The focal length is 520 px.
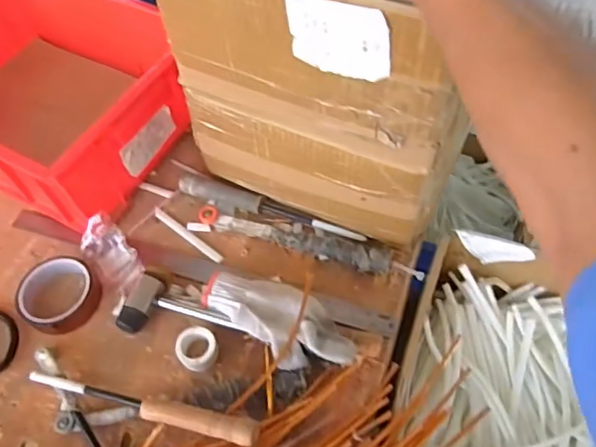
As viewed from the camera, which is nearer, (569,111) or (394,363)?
(569,111)

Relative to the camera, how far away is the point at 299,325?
22.45 inches

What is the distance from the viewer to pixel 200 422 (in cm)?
51.7

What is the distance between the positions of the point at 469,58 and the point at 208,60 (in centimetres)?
32.9

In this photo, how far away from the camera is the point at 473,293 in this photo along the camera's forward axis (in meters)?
0.676

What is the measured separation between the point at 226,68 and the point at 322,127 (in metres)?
0.116

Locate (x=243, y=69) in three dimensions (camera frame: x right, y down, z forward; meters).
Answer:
(-0.055, -0.155, 0.523)

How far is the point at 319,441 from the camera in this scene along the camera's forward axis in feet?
1.786

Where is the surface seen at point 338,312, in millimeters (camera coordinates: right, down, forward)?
(50, 109, 635)

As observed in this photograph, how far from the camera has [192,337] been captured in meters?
0.610

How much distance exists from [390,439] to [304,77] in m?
0.383

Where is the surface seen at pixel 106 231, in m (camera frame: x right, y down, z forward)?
(-0.256, 0.010, 0.693)

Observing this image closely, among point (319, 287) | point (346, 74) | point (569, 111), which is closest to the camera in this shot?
point (569, 111)

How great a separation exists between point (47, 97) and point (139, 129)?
0.270 metres

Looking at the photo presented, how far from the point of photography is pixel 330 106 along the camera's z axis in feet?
1.662

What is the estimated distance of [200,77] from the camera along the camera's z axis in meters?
0.578

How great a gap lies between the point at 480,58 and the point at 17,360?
0.614 meters

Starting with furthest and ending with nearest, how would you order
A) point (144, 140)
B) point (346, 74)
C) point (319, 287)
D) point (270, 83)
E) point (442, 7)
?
point (144, 140) → point (319, 287) → point (270, 83) → point (346, 74) → point (442, 7)

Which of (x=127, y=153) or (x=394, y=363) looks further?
(x=127, y=153)

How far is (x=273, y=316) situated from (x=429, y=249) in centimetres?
23.5

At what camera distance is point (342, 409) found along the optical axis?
0.562 m

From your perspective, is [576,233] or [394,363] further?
[394,363]

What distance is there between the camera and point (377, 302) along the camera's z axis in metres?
0.644
